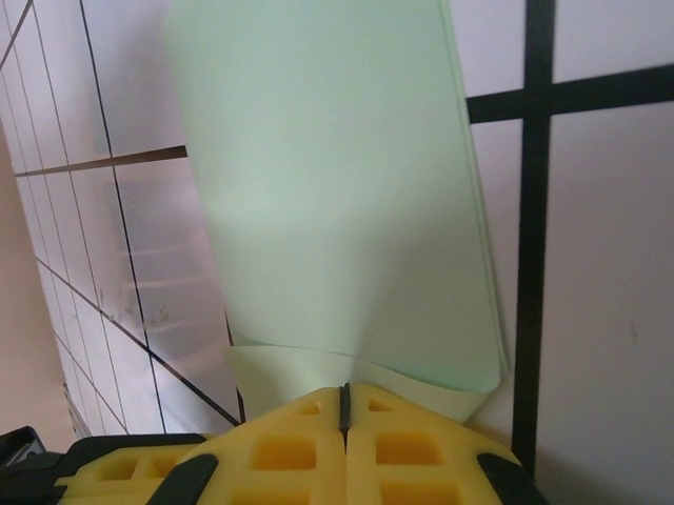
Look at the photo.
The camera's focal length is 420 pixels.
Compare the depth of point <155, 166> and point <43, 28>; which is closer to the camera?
point <155, 166>
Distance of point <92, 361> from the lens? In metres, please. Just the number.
0.370
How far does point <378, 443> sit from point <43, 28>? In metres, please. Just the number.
0.301
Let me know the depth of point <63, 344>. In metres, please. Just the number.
0.497
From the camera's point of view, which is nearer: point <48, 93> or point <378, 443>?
point <378, 443>
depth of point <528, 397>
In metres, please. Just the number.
0.066
